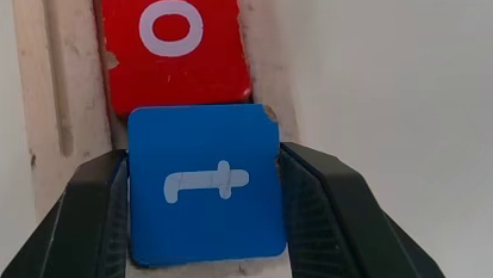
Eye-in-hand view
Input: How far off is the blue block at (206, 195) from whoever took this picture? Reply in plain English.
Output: Around 9.3 cm.
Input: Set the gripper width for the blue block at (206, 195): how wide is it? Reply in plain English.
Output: Roughly 3.0 cm.
